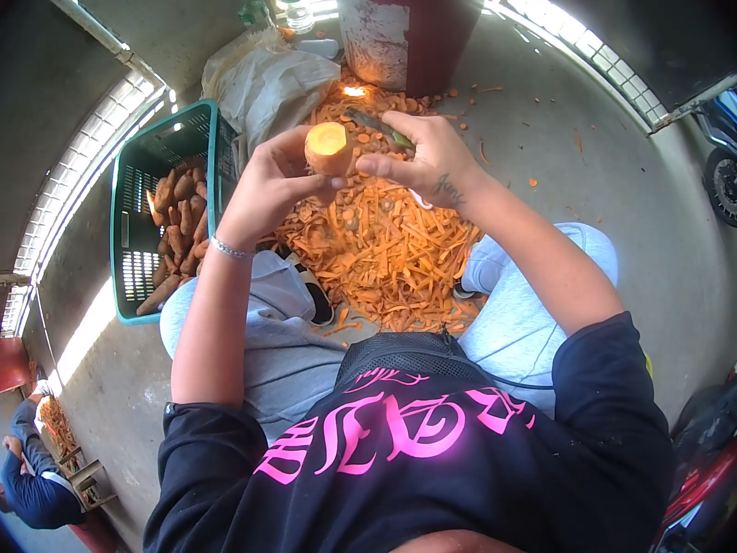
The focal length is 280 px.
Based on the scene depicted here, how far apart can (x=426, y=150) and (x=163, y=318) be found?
0.387 meters

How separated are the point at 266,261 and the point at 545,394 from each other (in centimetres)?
58.1

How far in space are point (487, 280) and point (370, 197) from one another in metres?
0.325

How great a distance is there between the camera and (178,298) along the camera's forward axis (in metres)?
0.325

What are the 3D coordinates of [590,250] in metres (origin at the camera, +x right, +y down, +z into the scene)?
(0.298, -0.035, 0.293)

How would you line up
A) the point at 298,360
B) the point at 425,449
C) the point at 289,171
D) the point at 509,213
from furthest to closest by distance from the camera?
the point at 298,360 > the point at 289,171 > the point at 509,213 > the point at 425,449

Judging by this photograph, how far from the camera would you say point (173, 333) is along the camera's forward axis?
11.92 inches

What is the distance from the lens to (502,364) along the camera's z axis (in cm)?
35.9

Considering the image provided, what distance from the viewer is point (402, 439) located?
0.199 metres

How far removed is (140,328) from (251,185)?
0.960 m

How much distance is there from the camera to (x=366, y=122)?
23.0 cm

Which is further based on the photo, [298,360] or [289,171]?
[298,360]

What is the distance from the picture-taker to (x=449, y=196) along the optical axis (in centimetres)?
24.6

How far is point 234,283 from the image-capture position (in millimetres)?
248

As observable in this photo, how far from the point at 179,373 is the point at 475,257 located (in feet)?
2.042

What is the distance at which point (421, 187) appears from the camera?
236 millimetres

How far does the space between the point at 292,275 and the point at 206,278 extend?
1.252 feet

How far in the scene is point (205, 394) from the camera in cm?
25.0

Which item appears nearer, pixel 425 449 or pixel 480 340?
pixel 425 449

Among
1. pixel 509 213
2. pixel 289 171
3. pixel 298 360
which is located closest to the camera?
pixel 509 213

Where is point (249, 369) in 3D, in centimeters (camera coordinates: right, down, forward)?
(-15.8, 12.4, 33.9)

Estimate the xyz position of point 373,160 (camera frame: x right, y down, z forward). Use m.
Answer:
(0.004, -0.095, 0.219)
